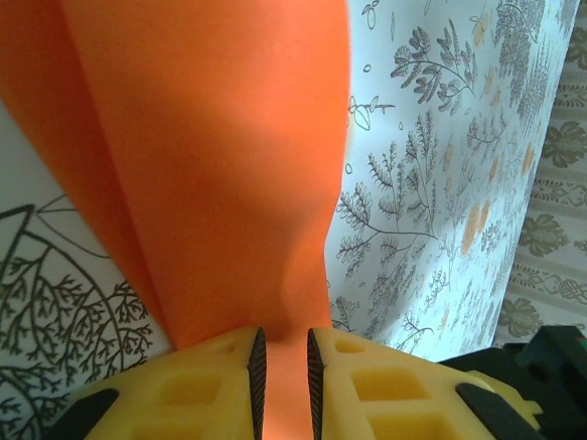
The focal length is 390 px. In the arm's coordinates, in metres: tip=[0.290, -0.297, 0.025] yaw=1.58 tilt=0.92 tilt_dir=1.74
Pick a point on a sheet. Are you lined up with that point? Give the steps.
Sheet: pixel (215, 140)
Where the gripper would land if it went straight down: (266, 334)
Error right in the image ~ -0.012 m
Error up in the image ~ 0.050 m
Image right, in the arm's axes = (cos(yaw), sin(yaw)) = (cos(1.58), sin(1.58)) = (-0.009, 1.000)
Image up, in the arm's axes = (-sin(yaw), cos(yaw)) = (-1.000, -0.009)
Move = error right * image right + error up * image up = -0.012 * (-0.009, 1.000) + 0.050 * (-1.000, -0.009) = (-0.050, -0.012) m
Target = tip + move = (0.290, -0.297) + (-0.050, -0.012) = (0.240, -0.309) m
Distance to move = sqrt((-0.050)**2 + (-0.012)**2) = 0.051 m
Lined up (within 0.02 m)? 0.051 >= 0.02, so no
